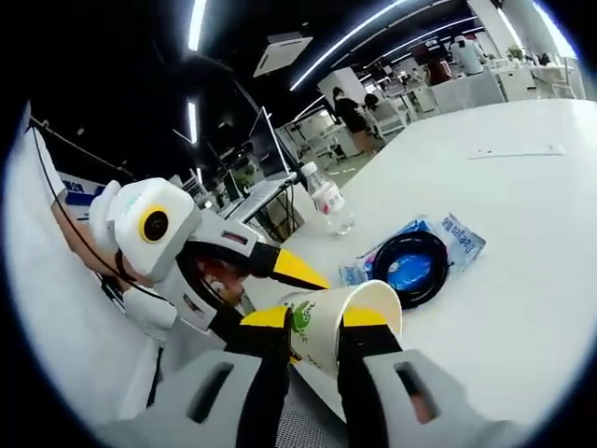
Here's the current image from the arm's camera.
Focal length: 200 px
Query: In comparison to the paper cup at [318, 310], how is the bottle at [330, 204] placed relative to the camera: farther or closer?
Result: Farther.
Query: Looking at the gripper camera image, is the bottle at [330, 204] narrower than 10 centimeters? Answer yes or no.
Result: Yes.
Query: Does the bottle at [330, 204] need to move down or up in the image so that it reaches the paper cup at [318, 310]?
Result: Down.
